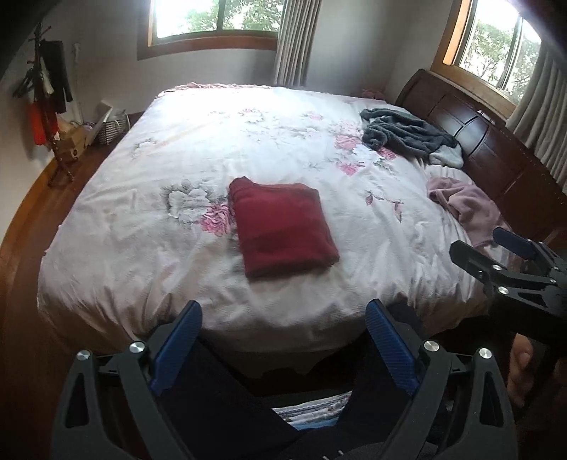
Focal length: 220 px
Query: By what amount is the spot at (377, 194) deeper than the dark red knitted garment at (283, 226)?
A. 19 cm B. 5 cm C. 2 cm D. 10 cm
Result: A
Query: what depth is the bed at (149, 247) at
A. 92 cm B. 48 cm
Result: B
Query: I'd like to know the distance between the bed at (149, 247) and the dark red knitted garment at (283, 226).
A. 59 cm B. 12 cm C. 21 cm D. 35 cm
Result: D
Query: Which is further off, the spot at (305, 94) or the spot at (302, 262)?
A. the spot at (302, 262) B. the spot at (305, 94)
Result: B
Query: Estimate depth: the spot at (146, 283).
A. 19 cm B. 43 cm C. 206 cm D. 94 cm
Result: B
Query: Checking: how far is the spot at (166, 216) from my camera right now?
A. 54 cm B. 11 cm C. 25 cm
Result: A
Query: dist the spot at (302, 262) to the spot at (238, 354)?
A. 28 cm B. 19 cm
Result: A
